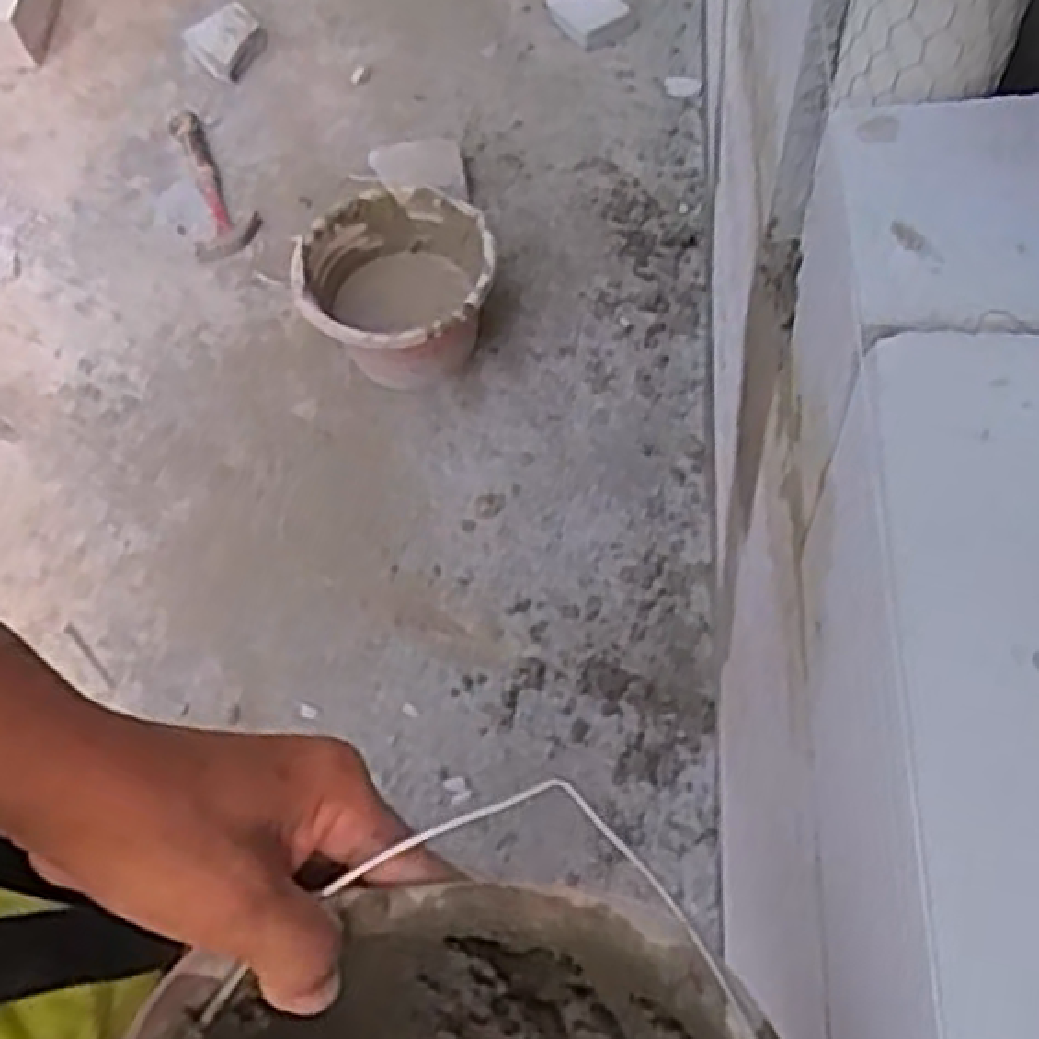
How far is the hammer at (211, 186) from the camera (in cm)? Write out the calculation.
Edge pixels: (189, 111), (221, 259)
Real size parallel to the image plane ≈ 21.8 cm
Size in pixels = √((221 - 189)² + (259 - 111)²) = 151 px
Focal length ≈ 1170 px
Distance = focal length · real size / size in pixels = 1170 · 21.8 / 151 = 168.9 cm
